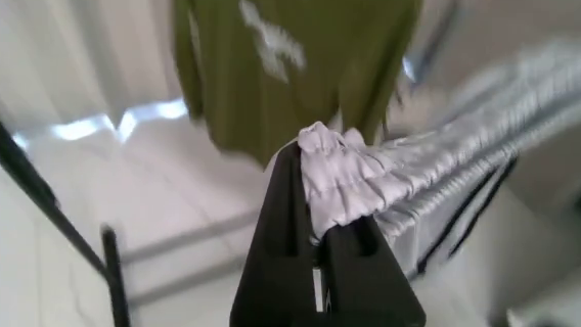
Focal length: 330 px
The camera's distance to the point at (x=210, y=209) comes out to 118cm.
As the crow flies, the point at (x=132, y=135) to the point at (x=481, y=277) is 142cm.
From the lens, the point at (x=132, y=135) is about 134cm away.
From where the picture was taken, the point at (x=421, y=74) is about 172cm away.
The camera depth at the point at (x=318, y=91) is 57cm.
